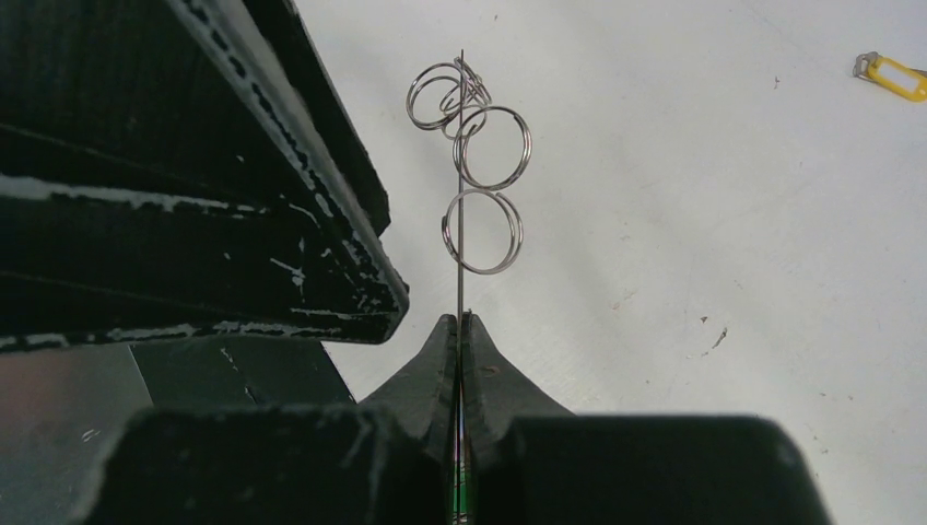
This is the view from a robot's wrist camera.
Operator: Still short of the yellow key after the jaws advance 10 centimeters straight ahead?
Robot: Yes
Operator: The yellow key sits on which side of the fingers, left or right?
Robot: Hmm, right.
